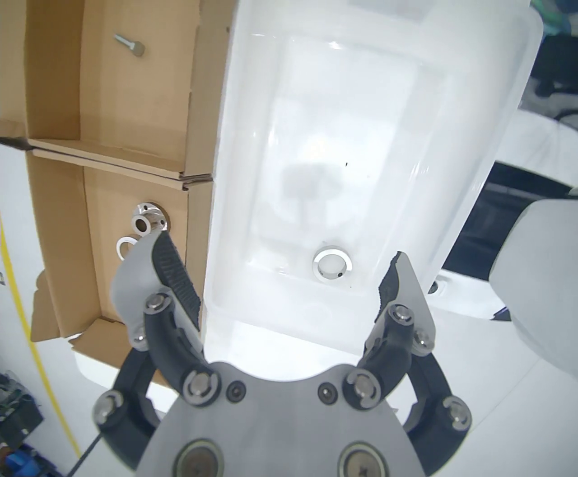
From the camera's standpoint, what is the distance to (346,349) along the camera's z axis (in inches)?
13.12

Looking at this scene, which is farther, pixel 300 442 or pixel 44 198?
pixel 44 198

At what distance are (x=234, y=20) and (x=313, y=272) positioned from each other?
295mm

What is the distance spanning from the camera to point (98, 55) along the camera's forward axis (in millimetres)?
243

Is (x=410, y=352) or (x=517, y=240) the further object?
(x=517, y=240)

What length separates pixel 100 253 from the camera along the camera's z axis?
1.129 ft

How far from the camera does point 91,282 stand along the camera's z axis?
359 mm

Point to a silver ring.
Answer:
(317, 264)

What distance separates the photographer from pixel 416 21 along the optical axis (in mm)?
191

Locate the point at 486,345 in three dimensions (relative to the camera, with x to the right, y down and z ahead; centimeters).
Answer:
(95.9, 48.9, 93.9)

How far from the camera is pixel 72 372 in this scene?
174.0 cm

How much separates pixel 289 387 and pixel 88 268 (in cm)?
43.8

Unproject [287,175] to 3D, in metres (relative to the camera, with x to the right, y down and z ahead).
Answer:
(0.007, -0.079, 0.258)

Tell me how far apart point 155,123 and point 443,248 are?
1.279 feet

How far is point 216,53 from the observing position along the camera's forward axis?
201mm

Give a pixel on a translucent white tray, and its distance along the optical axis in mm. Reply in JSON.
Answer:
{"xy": [496, 134], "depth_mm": 211}

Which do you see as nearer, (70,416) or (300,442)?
(300,442)

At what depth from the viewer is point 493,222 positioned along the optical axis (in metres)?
0.342

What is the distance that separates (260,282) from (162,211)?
16.9cm
